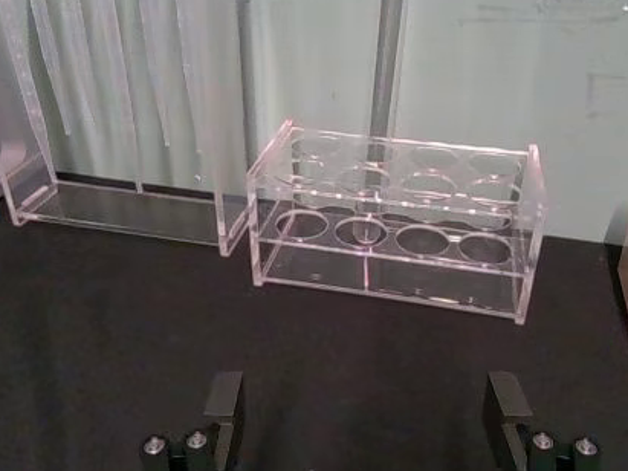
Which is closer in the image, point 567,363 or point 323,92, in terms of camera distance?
point 567,363

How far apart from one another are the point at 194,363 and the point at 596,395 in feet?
0.64

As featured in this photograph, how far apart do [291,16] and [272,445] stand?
24.4cm

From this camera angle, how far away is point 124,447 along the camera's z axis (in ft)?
0.87

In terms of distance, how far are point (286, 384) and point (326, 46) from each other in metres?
0.20

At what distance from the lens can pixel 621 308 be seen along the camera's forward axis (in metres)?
0.34

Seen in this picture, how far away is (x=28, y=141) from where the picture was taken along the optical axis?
40.5 cm

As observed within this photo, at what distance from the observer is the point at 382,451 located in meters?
0.26

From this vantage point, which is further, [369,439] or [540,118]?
[540,118]

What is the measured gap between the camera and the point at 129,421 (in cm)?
27.7

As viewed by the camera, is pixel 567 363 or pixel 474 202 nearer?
pixel 567 363

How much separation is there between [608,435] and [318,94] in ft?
0.82

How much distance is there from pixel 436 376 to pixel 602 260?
0.502 feet

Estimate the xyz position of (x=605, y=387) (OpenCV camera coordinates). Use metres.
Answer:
(0.141, 0.074, 0.289)

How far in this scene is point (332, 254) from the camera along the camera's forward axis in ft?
1.22

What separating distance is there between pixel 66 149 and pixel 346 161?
0.705 ft

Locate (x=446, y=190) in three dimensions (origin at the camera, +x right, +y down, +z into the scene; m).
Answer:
(0.086, -0.029, 0.384)

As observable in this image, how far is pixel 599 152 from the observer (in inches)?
14.01

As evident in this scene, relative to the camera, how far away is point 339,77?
0.37 metres

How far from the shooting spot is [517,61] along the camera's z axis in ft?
1.11

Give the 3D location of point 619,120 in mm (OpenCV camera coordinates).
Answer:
(180, -68, 342)
